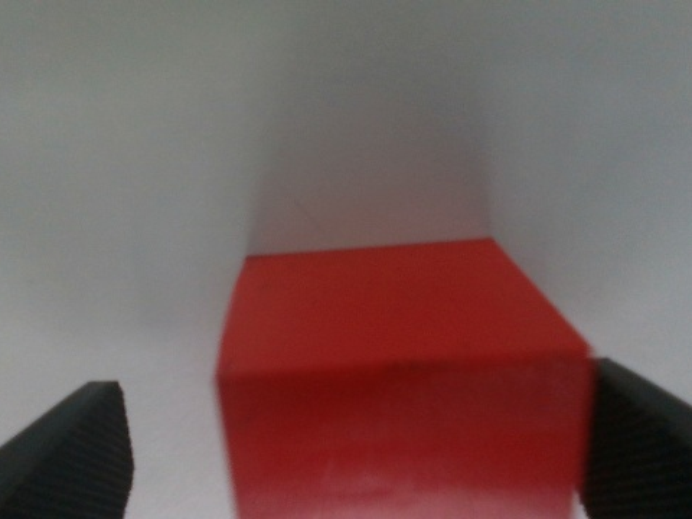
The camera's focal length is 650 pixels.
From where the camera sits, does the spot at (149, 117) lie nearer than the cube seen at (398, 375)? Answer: No
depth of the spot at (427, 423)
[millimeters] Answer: About 92mm
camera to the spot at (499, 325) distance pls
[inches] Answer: About 3.9in
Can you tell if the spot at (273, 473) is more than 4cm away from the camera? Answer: Yes
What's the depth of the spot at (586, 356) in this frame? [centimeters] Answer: About 9.3cm
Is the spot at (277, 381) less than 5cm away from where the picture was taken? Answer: No
